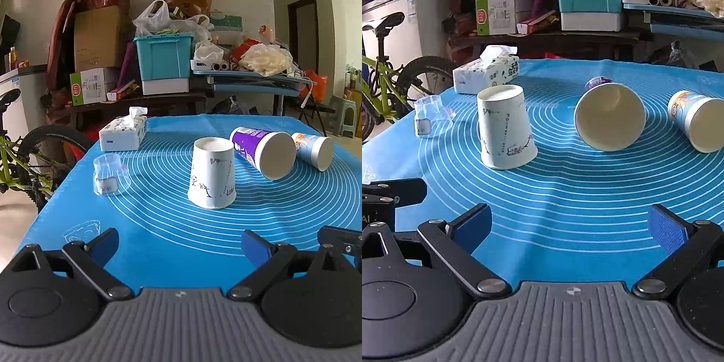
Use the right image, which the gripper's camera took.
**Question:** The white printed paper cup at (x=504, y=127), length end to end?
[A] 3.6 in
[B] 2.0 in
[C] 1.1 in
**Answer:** A

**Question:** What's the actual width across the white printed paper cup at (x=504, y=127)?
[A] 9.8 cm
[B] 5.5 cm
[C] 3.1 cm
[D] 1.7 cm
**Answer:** B

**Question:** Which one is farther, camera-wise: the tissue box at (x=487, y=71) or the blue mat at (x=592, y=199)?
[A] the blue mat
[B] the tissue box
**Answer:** B

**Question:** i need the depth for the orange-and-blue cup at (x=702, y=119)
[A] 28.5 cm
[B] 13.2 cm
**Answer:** A

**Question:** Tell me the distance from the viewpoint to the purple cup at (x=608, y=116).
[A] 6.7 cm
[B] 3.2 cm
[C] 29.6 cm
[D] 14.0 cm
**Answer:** C

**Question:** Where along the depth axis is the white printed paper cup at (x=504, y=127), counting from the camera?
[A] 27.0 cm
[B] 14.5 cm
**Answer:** A

